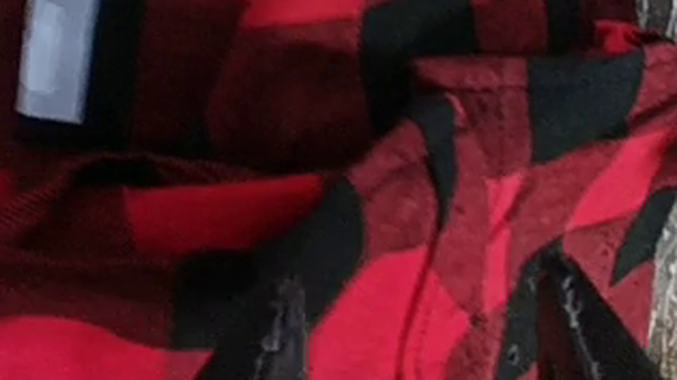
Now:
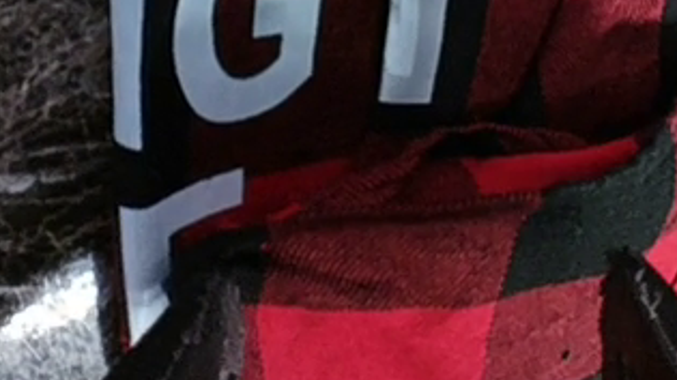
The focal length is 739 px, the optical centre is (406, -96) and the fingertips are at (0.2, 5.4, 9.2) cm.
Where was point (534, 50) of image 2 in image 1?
[206, 79]
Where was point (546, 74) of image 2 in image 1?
[224, 104]
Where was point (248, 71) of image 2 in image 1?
out of view
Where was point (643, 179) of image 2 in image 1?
[329, 220]
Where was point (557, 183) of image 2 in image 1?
[226, 219]
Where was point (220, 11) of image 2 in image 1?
out of view
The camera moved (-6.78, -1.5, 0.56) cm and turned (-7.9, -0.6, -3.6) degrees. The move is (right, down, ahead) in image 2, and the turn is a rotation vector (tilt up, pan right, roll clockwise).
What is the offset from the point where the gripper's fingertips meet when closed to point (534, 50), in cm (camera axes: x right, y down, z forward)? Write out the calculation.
Same point in image 1: (206, 79)
Lens distortion: small
Without the rotation = (206, 79) rotated by (7.9, 0.6, 3.6) degrees = (211, -38)
Disparity in x = 211 - 534 = -323 px
Pixels from centre = 211 - 406 = -195 px
Depth = (focal length * move right - pixels from centre * move ahead) / disparity = (739 * (-6.78) - (-195) * 0.56) / (-323) = (-5010.42 - (-109.2)) / (-323) = -4901.22 / (-323) = 15.2 cm
Right of the camera = (x - centre x) * depth / focal length = (534 - 406) * 15.2 / 739 = 2.6 cm
Down from the camera = (y - centre y) * depth / focal length = (50 - (-96)) * 15.2 / 739 = 3.0 cm
From the fingertips = (right, down, depth) - fingertips = (2.6, 3.0, 15.2) - (0.2, 5.4, 9.2) = (2.4, -2.4, 6.0) cm
Between the fingers? no
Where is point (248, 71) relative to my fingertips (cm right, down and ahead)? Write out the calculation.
Same point in image 1: out of view, so can't triangulate
Depth by eye: about 10.8 cm
Right of the camera = (x - centre x) * depth / focal length = (248 - 406) * 10.8 / 739 = -2.3 cm
Down from the camera = (y - centre y) * depth / focal length = (71 - (-96)) * 10.8 / 739 = 2.4 cm
From the fingertips = (right, down, depth) - fingertips = (-2.3, 2.4, 10.8) - (0.2, 5.4, 9.2) = (-2.5, -3.0, 1.6) cm
Between the fingers? no
